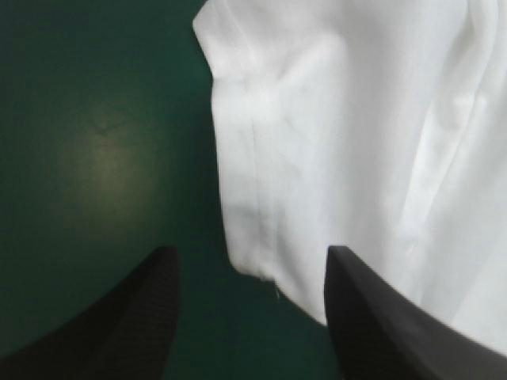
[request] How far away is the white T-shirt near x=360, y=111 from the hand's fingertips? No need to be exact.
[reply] It measures 9 cm.
